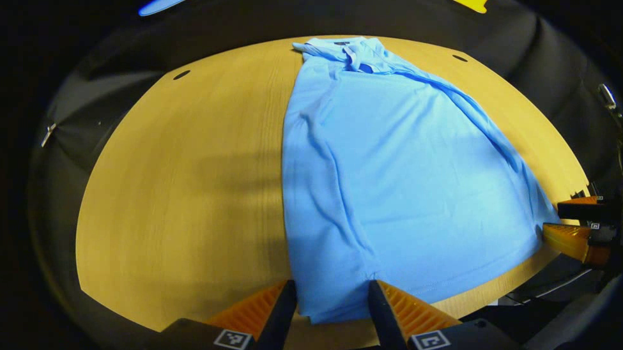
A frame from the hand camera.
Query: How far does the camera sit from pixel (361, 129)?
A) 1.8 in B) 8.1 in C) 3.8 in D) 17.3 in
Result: B
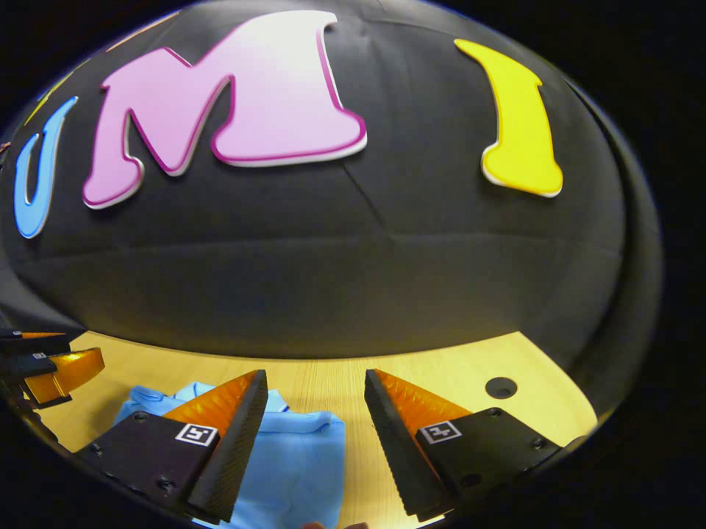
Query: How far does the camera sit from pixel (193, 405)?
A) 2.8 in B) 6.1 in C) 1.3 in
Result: A
